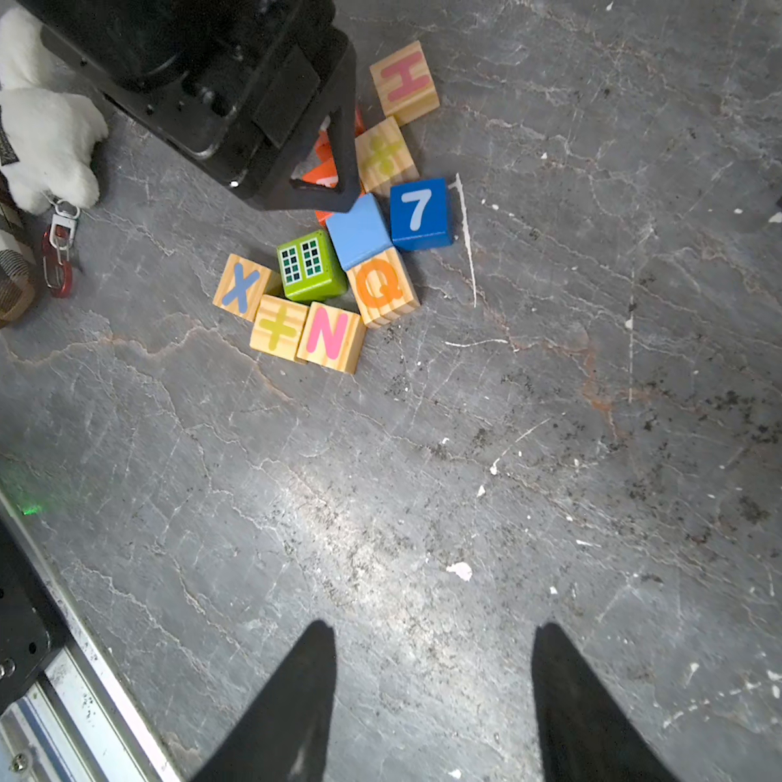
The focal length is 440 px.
Are the gripper fingertips closer than 30 centimetres to the green block at pixel (312, 272)?
[A] No
[B] Yes
B
distance from fingertips to the blue cube at pixel (420, 199)?
[A] 38.9 centimetres
[B] 19.3 centimetres
[C] 9.6 centimetres
B
